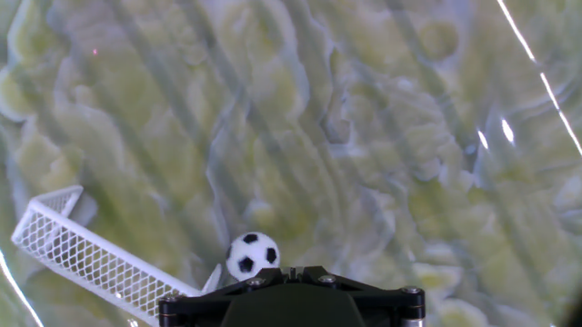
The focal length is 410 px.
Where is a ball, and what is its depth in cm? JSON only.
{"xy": [253, 250], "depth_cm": 27.4}
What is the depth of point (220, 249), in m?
0.297
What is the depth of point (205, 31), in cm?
27.5
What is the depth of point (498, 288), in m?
0.309
